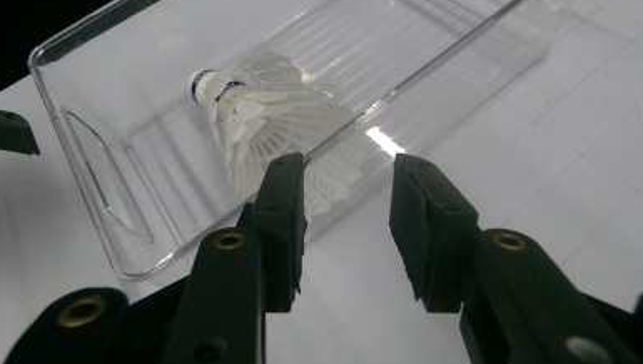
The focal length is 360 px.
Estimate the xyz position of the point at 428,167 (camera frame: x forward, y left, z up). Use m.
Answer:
(0.095, -0.028, 0.004)

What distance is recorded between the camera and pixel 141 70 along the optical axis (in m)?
0.287

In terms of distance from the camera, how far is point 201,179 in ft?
0.745

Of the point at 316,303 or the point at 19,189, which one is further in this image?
the point at 19,189

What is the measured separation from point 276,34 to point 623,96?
0.229 meters

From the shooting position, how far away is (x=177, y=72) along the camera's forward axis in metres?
0.278

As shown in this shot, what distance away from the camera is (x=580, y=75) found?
216mm

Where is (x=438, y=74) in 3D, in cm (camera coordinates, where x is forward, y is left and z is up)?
(23.3, -7.5, 7.0)

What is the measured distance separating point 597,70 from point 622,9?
5.7cm

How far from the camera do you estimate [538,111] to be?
209 millimetres

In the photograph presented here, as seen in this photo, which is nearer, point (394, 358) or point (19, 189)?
point (394, 358)

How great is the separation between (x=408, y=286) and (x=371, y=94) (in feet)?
0.399

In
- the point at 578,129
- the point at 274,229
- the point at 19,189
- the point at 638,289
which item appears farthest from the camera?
the point at 19,189

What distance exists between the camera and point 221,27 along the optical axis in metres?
0.294

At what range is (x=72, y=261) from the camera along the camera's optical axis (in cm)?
21.9

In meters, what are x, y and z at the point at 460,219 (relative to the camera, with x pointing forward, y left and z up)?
(0.074, -0.028, -0.008)

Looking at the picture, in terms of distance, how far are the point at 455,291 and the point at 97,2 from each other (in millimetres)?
416

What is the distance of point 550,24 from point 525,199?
0.434 ft

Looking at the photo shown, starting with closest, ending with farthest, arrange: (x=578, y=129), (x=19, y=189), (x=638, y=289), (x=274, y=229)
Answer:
(x=274, y=229)
(x=638, y=289)
(x=578, y=129)
(x=19, y=189)

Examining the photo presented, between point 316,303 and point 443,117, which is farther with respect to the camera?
point 443,117

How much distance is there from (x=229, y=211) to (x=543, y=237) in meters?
0.166

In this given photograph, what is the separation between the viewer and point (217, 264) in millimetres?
66

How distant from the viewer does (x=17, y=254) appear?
0.228 meters
